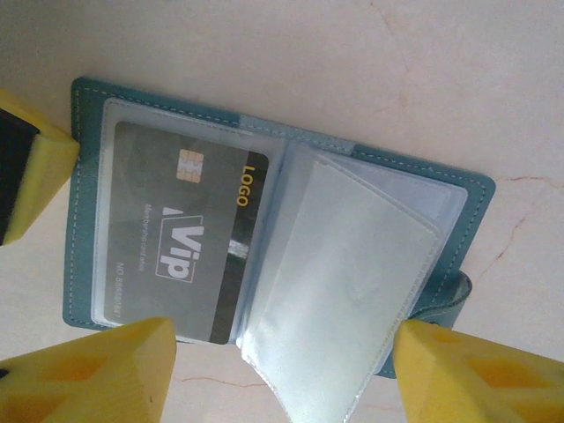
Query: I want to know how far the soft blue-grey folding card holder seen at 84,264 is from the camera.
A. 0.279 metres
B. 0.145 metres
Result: B.
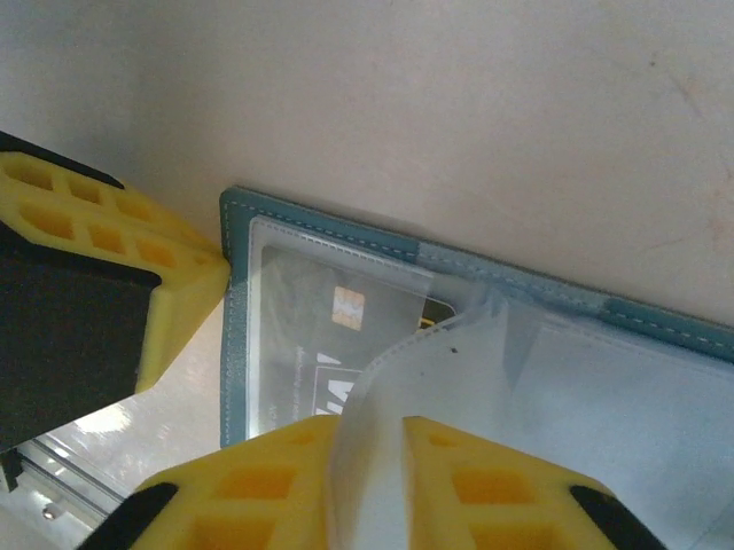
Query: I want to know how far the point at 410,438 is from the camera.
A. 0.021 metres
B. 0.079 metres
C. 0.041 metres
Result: B.
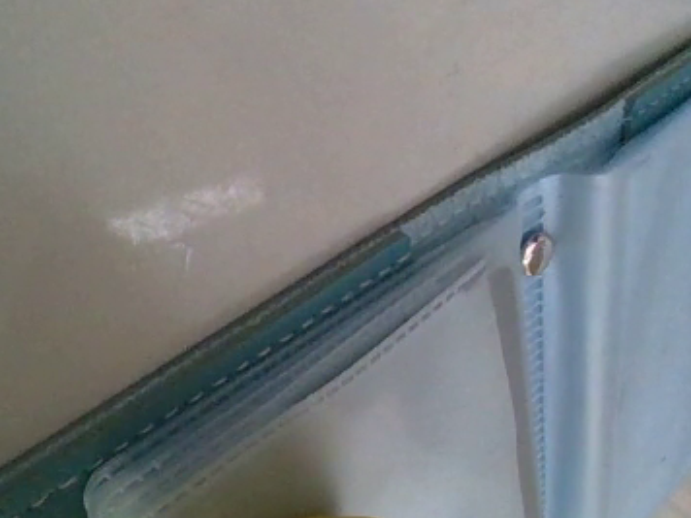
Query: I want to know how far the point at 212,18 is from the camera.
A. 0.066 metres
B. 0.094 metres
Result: A.
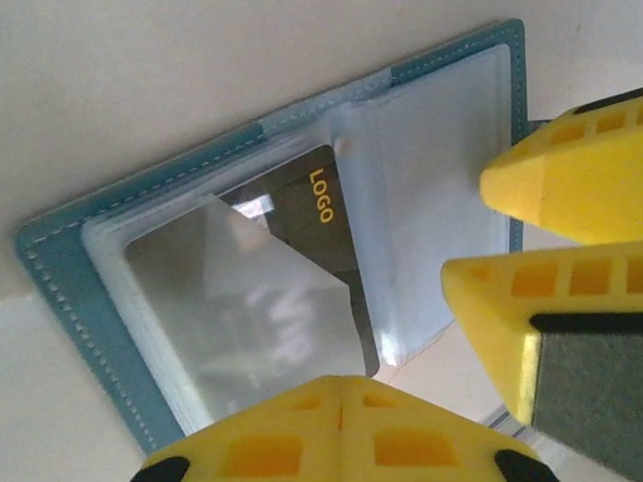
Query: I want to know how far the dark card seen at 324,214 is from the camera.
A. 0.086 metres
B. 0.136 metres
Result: B.
